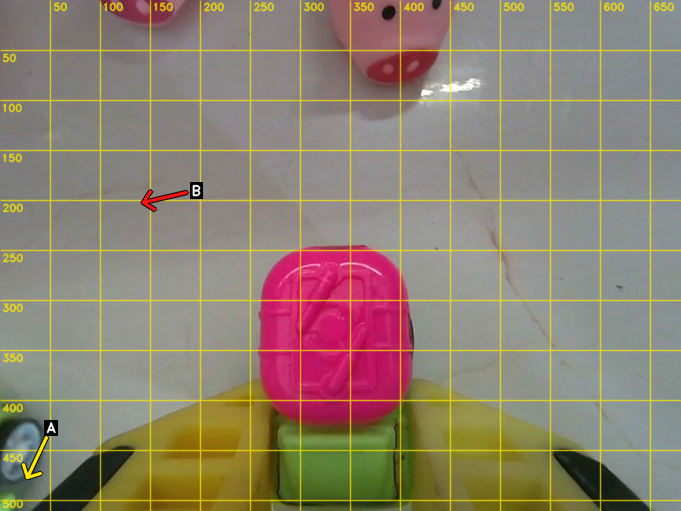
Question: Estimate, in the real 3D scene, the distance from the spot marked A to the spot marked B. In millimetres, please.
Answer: Approx. 66 mm

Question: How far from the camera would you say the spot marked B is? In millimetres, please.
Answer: Approx. 104 mm

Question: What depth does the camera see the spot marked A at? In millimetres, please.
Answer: Approx. 92 mm

